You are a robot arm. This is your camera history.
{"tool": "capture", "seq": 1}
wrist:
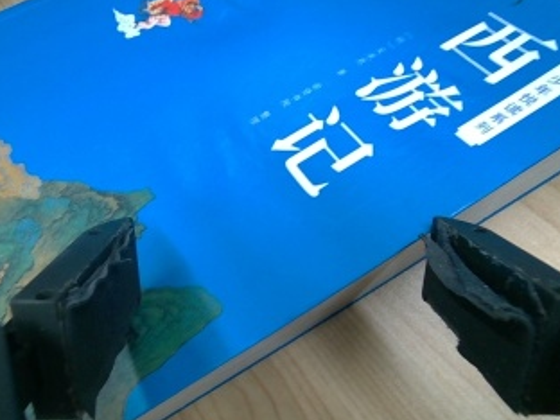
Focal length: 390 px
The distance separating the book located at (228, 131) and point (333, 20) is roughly 2.3 inches.
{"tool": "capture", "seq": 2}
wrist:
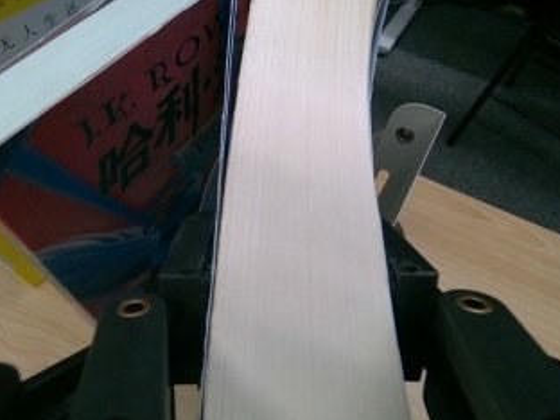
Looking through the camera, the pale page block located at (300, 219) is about 3.2 inches away.
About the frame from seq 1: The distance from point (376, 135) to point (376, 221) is 1.1 inches.
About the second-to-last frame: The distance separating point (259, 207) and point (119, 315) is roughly 1.9 inches.
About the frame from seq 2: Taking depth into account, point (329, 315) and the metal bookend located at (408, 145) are 6.7 inches apart.
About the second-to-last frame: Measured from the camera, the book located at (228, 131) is 4.8 inches away.
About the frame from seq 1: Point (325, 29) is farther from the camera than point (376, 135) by 0.9 inches.
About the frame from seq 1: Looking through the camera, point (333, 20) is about 5.5 inches away.
